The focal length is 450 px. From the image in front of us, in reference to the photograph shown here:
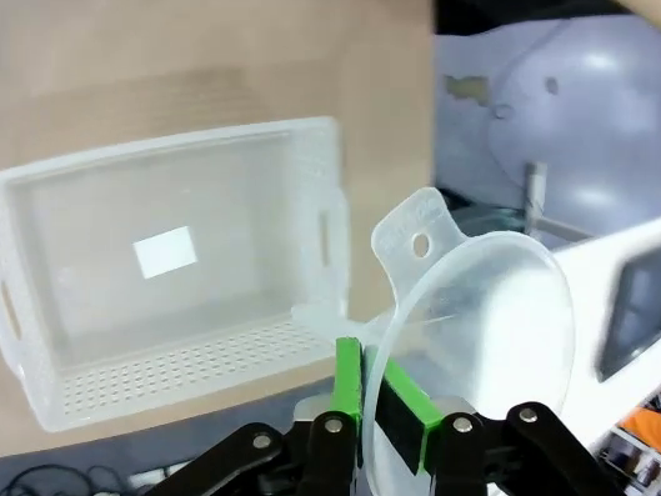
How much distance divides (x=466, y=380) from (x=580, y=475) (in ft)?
0.39

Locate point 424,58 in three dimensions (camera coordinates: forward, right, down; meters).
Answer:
(0.449, 0.098, -0.203)

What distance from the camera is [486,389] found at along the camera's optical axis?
0.665 ft

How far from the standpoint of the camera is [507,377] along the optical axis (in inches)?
7.93

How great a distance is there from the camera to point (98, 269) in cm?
36.9

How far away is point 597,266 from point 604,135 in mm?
1436

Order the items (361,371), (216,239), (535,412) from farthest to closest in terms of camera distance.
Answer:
(216,239), (361,371), (535,412)

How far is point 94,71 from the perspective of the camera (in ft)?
1.06

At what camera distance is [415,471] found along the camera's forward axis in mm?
117

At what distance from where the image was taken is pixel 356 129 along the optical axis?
44.0 cm

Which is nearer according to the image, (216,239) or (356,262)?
(216,239)

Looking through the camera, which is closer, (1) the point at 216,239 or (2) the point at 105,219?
(2) the point at 105,219

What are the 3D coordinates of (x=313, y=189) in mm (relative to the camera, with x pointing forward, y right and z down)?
(415, -16, -54)

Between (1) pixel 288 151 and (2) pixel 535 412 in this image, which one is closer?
(2) pixel 535 412

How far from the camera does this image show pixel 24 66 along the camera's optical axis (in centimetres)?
29.5

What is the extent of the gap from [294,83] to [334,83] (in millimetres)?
41

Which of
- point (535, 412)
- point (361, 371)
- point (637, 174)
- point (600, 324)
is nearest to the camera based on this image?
point (535, 412)

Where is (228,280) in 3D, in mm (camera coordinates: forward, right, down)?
(427, -98, 31)

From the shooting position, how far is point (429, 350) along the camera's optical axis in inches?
7.86

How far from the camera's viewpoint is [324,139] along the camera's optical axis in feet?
1.17

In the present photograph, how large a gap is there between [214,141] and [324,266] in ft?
0.52

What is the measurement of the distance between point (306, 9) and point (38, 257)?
32.9cm

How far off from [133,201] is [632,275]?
2.828 feet
